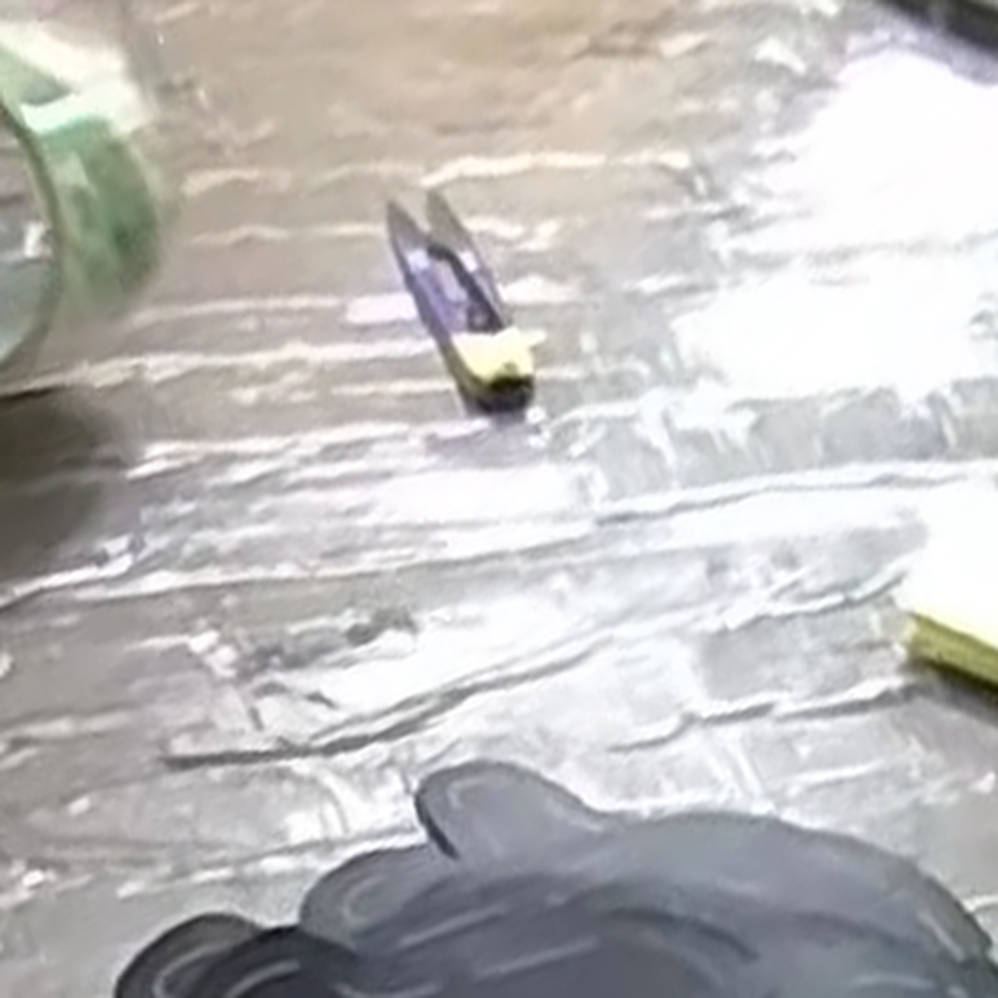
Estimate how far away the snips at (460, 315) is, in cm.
64.3
